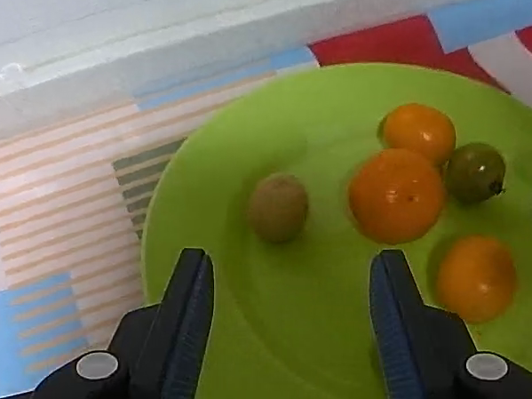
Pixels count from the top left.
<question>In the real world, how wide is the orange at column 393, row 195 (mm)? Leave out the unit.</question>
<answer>40</answer>
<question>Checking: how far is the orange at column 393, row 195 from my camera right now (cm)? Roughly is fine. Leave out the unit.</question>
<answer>22</answer>
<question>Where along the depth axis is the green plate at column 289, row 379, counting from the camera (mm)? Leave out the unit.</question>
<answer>183</answer>
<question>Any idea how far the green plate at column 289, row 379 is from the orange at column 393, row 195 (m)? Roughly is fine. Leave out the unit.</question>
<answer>0.08</answer>
